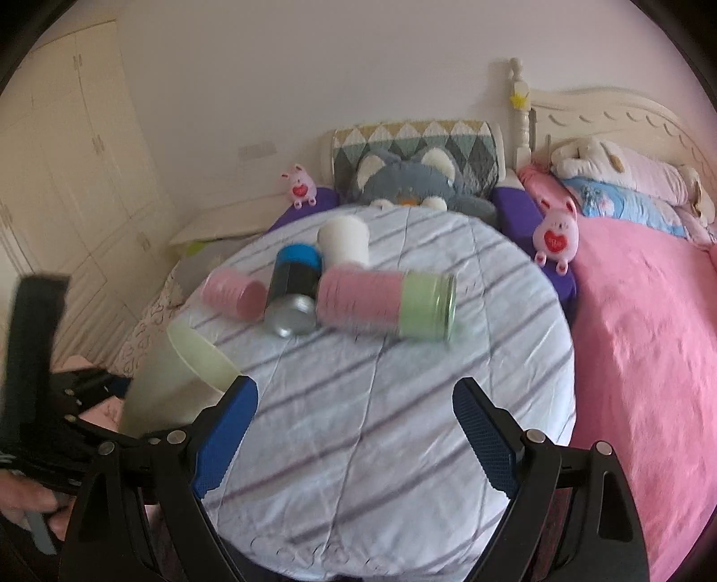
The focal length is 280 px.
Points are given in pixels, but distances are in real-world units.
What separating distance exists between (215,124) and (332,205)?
99.4 cm

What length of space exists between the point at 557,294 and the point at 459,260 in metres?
0.332

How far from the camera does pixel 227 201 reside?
1582mm

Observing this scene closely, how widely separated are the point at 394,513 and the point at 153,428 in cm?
17.4

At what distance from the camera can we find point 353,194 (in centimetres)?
99.7

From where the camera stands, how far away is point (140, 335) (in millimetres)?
1102

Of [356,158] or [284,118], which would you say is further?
[284,118]

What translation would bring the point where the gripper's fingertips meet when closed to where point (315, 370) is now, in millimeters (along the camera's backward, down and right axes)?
(-144, 27, -39)

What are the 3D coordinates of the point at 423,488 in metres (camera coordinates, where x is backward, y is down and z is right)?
(-0.166, 0.133, 0.051)

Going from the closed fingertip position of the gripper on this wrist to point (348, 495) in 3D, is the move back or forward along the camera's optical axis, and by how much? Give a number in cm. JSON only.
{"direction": "forward", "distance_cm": 4.5}

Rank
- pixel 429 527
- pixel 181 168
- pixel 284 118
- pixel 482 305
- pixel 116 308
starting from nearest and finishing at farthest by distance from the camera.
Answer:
pixel 429 527, pixel 482 305, pixel 284 118, pixel 116 308, pixel 181 168

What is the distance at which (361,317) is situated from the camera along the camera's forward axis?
0.261 meters

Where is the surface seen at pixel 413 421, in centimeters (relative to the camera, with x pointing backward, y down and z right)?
(-21.0, 9.4, 4.9)

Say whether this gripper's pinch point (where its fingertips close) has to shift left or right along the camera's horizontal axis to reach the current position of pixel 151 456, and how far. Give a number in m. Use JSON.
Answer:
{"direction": "left", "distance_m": 0.061}

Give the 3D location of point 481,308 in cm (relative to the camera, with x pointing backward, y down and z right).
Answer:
(-28.2, 0.1, 14.2)

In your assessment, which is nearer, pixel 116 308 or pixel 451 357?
pixel 451 357

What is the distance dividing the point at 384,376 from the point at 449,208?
0.762 m

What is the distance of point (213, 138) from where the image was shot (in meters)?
1.261

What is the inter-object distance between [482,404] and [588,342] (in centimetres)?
55.9

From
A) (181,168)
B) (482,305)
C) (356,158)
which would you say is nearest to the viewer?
(482,305)

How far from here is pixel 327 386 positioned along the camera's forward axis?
25.6cm

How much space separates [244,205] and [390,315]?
1561mm

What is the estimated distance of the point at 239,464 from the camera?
20.6 cm

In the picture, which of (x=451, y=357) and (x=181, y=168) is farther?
(x=181, y=168)

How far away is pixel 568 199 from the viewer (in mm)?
420

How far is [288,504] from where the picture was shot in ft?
0.573

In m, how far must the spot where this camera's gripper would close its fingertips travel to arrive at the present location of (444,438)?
0.116
